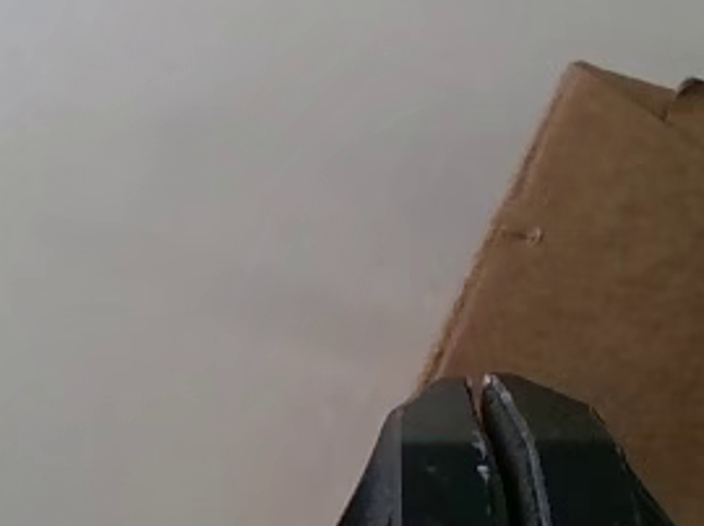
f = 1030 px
How far away does the surface at column 611, row 128 sit from the point where this was shot? In centimeters, please. Tell me briefly.
=> Roughly 13.7 centimeters.
Could you estimate how far the surface at column 642, row 105 is from the camera? In centimeters, please. Tell me briefly.
=> 14.1 centimeters from the camera.
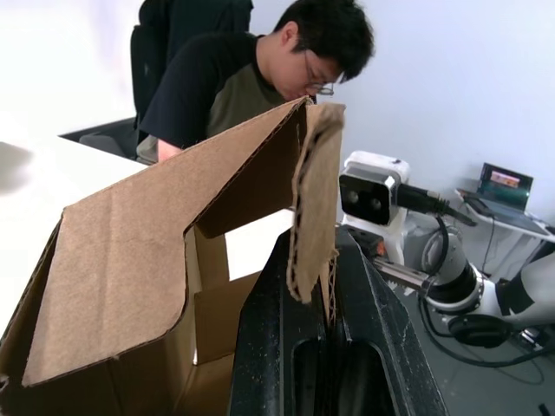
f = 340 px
How far away does the surface at column 215, row 122 sit from the point where this was shot? In centimeters, please. Tell me briefly.
=> Roughly 88.0 centimeters.
Could you estimate how far the surface at column 422, row 203 is from the camera? In centimeters, please. Tell me briefly.
=> 22.5 centimeters from the camera.
